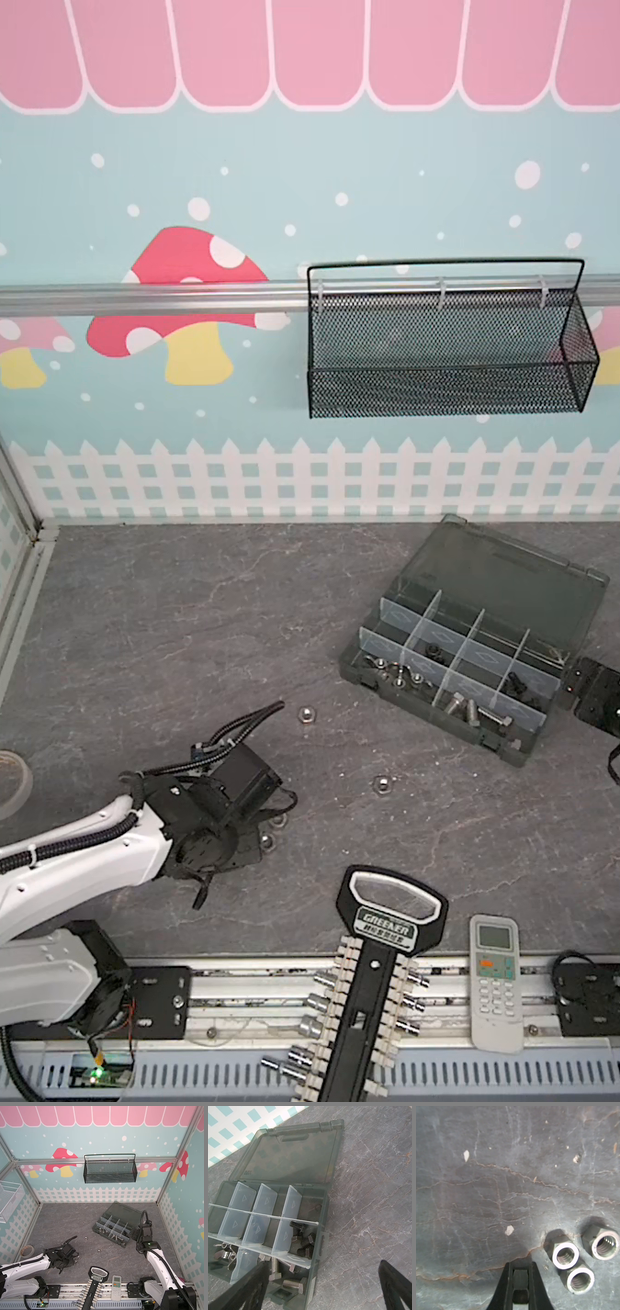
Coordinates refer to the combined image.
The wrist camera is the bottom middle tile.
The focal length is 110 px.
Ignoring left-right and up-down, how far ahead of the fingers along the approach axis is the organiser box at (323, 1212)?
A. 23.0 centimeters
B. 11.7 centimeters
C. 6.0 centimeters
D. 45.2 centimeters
B
